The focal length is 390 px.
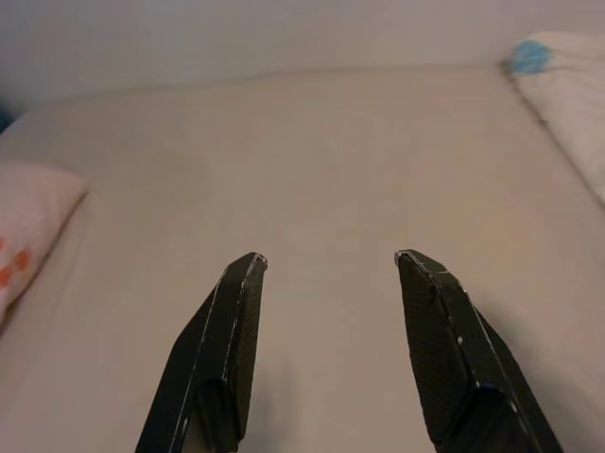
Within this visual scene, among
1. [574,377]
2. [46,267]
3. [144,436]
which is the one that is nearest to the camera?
[144,436]

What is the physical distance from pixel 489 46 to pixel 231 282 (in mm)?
943

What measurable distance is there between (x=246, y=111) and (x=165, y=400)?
785 millimetres

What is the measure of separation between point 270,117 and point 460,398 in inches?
29.83

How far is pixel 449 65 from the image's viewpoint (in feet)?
2.82

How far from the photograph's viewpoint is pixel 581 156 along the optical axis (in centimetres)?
61.1

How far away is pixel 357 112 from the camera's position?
767 millimetres

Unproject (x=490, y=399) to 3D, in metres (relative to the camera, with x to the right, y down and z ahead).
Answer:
(0.031, 0.030, 0.065)

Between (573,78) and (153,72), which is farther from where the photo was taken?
(153,72)

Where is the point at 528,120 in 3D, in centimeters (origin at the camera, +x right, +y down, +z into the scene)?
(41.1, -19.6, 71.4)

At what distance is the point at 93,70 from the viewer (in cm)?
85.8

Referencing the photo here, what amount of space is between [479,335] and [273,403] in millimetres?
388

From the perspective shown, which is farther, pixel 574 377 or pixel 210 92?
pixel 210 92

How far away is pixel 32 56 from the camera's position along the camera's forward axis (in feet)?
2.74

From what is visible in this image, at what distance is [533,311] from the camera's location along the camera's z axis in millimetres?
450

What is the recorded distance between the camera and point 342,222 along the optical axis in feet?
1.87

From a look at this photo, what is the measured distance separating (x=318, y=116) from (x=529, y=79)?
0.42m

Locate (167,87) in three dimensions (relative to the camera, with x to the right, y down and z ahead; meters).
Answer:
(-0.319, -0.320, 0.889)

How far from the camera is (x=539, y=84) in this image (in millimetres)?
744

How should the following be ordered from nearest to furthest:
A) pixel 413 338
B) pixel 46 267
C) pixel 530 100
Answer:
pixel 413 338 → pixel 46 267 → pixel 530 100

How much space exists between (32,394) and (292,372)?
0.33m

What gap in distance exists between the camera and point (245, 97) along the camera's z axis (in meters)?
0.83
